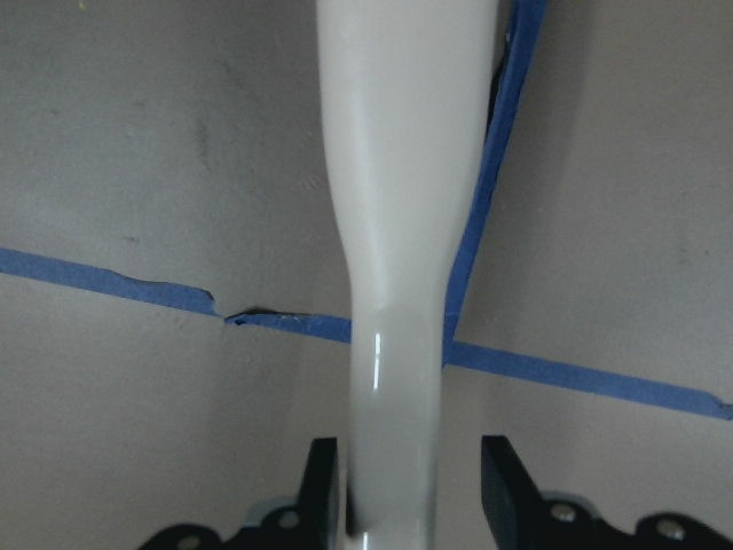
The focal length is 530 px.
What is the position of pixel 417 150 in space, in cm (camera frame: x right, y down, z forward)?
(1.1, -2.8, 11.7)

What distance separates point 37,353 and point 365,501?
0.15 m

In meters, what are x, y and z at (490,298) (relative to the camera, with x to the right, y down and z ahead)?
(0.043, 0.008, 0.187)

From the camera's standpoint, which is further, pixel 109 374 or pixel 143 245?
pixel 109 374

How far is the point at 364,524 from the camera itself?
131 millimetres

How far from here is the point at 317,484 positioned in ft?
0.42

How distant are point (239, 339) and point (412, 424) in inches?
3.64

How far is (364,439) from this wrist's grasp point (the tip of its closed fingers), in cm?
3.8

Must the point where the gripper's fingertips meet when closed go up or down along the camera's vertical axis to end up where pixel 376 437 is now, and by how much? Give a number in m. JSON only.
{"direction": "up", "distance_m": 0.019}

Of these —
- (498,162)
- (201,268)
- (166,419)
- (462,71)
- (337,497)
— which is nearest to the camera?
(462,71)

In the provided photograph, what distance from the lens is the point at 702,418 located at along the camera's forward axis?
0.20 m

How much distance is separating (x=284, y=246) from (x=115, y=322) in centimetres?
7.4

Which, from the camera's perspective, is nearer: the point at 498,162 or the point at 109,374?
the point at 498,162

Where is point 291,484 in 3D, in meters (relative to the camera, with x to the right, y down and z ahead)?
(-0.032, 0.087, 0.223)

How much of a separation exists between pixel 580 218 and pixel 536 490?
0.09 metres

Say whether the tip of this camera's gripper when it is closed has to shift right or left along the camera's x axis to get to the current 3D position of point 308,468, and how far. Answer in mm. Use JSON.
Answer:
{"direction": "left", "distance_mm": 28}

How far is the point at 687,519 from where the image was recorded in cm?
10.3

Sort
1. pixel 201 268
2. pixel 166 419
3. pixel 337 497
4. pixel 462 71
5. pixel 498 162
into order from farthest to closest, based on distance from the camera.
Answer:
pixel 166 419
pixel 201 268
pixel 498 162
pixel 337 497
pixel 462 71

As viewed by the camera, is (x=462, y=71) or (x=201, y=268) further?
(x=201, y=268)

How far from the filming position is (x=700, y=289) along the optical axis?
0.595 ft

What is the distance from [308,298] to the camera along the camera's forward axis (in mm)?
192

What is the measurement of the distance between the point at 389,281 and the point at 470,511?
0.467 ft

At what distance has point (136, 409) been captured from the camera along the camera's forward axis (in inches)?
8.45

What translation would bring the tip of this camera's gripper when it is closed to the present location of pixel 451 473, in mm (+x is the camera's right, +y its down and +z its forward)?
(22, 22, 55)

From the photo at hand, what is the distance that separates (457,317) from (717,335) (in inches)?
3.60

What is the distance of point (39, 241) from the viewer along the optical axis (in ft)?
0.63

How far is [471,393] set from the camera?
0.20 meters
